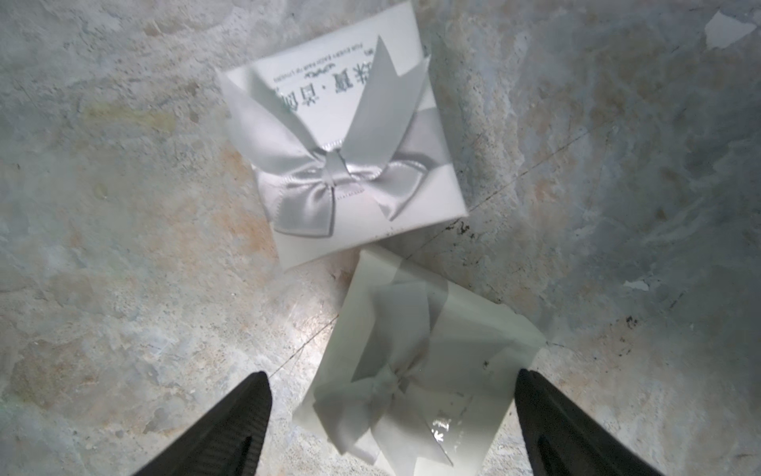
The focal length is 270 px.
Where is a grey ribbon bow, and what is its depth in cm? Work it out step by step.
Location: (392, 146)
Edge pixels: (250, 161), (438, 117)
Apparent size = sqrt((438 - 250)**2 + (161 - 117)**2) = 193 px
Actual size ~ 7.0 cm
Distance = focal length * actual size / apparent size = 270 * 7.0 / 193 = 9.8 cm
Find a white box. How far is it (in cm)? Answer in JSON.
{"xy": [297, 71], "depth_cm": 9.7}
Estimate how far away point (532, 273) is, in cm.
13.2
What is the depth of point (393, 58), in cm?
9.4
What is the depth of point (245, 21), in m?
0.134
